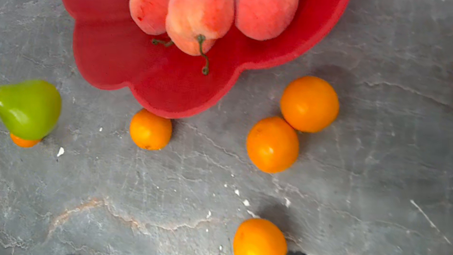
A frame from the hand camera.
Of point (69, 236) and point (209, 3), point (209, 3) is higher.
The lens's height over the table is 225 mm.
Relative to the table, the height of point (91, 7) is 37 mm.
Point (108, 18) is 26 mm above the table.
